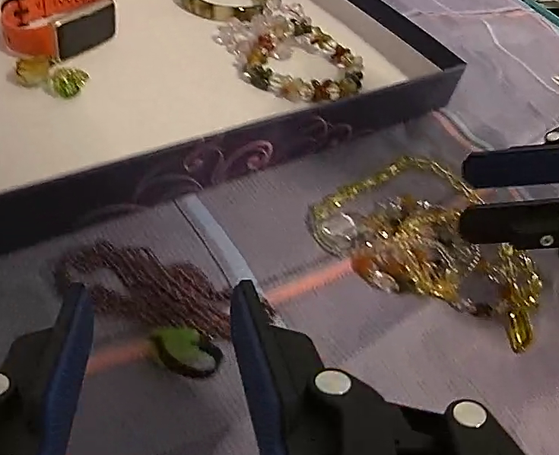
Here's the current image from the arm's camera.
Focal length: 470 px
### Check whether the distance from the camera to the spot at x=499, y=34 is below 84cm. Reply YES or NO.
YES

### Identify the one closer to the camera: the spot at x=280, y=299 or the spot at x=362, y=81.
The spot at x=280, y=299

### If I'm looking through this camera, how far away is the spot at x=362, y=342?
16.2cm

### Is it the spot at x=206, y=434 or the spot at x=156, y=237 that's closer to the camera?
The spot at x=206, y=434

### Compute the depth of the spot at x=549, y=138 in camera coordinates.
19.1cm

### How far is the spot at x=362, y=342 to the spot at x=280, y=299?
3.4cm

